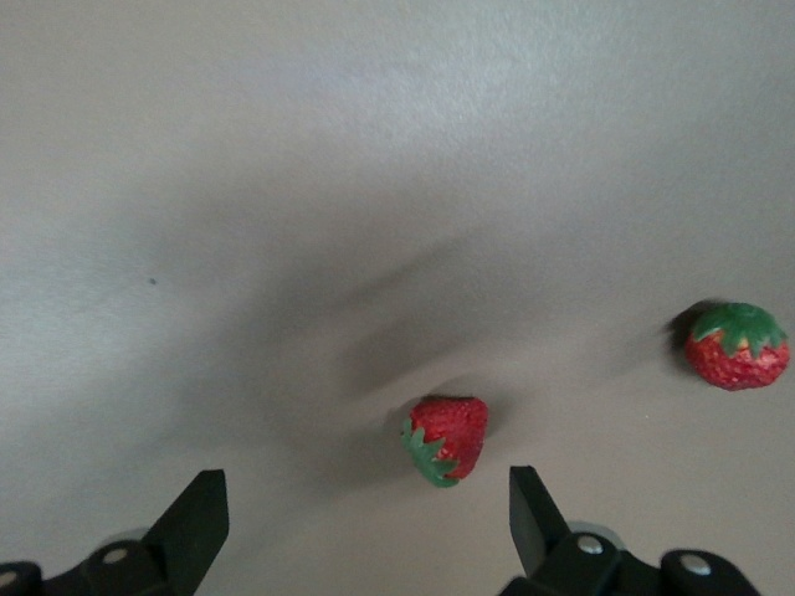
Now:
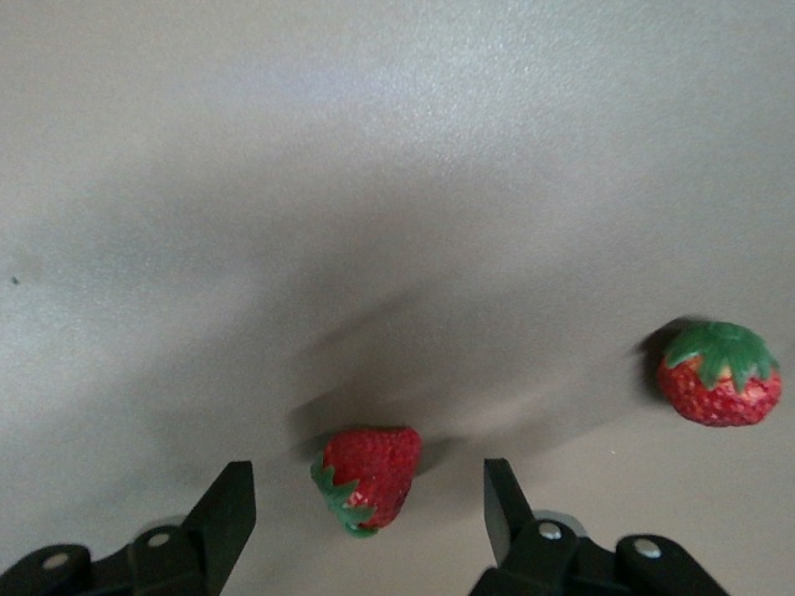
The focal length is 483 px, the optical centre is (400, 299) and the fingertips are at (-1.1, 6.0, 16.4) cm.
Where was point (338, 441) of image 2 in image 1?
[423, 407]
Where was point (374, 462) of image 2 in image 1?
[455, 425]
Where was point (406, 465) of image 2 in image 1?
[479, 426]
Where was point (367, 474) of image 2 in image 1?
[450, 434]
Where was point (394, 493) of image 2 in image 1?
[473, 449]
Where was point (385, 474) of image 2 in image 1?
[465, 434]
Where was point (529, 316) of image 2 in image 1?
[565, 298]
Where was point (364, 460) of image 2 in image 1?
[447, 422]
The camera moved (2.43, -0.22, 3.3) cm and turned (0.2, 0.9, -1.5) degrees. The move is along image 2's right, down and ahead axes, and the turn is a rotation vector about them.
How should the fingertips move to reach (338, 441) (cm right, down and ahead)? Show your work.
Same point in image 1: (423, 407)
Lens distortion: small
Corrected for the turn = (423, 407) rotated by (-0.2, -0.9, 1.5) degrees = (413, 409)
Parallax in x = 413 - 338 = 75 px
Pixels from centre = 413 - 400 = 13 px
Depth = (focal length * move right - pixels from centre * move ahead) / parallax = (483 * 2.43 - 13 * 3.3) / 75 = (1173.69 - 42.9) / 75 = 1130.79 / 75 = 15.1 cm
Right of the camera = (x - centre x) * depth / focal length = (338 - 400) * 15.1 / 483 = -1.9 cm
Down from the camera = (y - centre y) * depth / focal length = (441 - 299) * 15.1 / 483 = 4.4 cm
From the fingertips = (right, down, depth) - fingertips = (-1.9, 4.4, 15.1) - (-1.1, 6.0, 16.4) = (-0.8, -1.6, -1.3) cm
Would closing now pinch that exact spot? maybe
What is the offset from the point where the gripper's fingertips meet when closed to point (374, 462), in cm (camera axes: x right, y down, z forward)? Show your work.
Same point in image 1: (455, 425)
Lens distortion: small
Corrected for the turn = (455, 425) rotated by (-0.2, -0.9, 1.5) degrees = (444, 428)
Parallax in x = 444 - 374 = 70 px
Pixels from centre = 444 - 400 = 44 px
Depth = (focal length * move right - pixels from centre * move ahead) / parallax = (483 * 2.43 - 44 * 3.3) / 70 = (1173.69 - 145.2) / 70 = 1028.49 / 70 = 14.7 cm
Right of the camera = (x - centre x) * depth / focal length = (374 - 400) * 14.7 / 483 = -0.8 cm
Down from the camera = (y - centre y) * depth / focal length = (462 - 299) * 14.7 / 483 = 5.0 cm
From the fingertips = (right, down, depth) - fingertips = (-0.8, 5.0, 14.7) - (-1.1, 6.0, 16.4) = (0.3, -1.0, -1.7) cm
Would closing now pinch that exact spot? maybe
